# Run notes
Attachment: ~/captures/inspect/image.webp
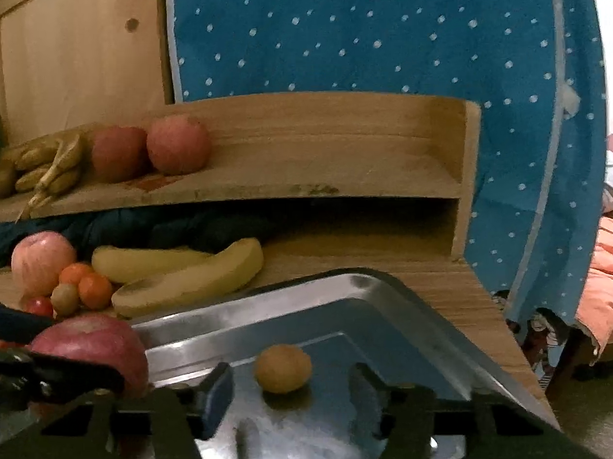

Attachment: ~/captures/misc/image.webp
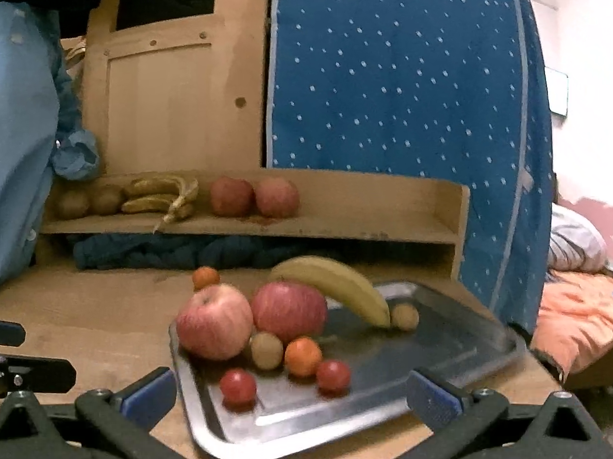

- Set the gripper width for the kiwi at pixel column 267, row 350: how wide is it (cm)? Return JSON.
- {"estimate_cm": 2.7}
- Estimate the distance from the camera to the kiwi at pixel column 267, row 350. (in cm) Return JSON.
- {"estimate_cm": 27.9}
